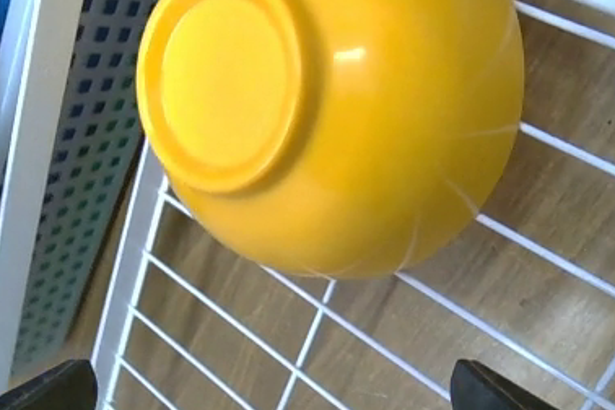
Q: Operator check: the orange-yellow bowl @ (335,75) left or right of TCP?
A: right
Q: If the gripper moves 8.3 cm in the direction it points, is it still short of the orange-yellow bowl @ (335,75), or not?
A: No.
